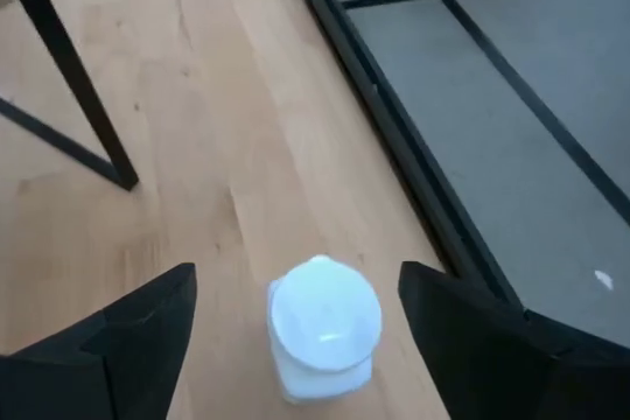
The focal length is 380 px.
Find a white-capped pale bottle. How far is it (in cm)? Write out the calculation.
Position in the image: (323, 327)
Edges: (314, 256), (336, 396)
Size in pixels = sqrt((336 - 314)**2 + (396 - 256)**2) = 142 px
Physical size ~ 5.2 cm
Depth = focal length * physical size / size in pixels = 380 * 5.2 / 142 = 13.9 cm
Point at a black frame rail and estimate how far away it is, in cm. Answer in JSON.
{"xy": [412, 152], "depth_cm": 24.9}
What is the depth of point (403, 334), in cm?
20.7
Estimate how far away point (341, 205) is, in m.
0.25
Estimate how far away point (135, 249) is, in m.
0.23
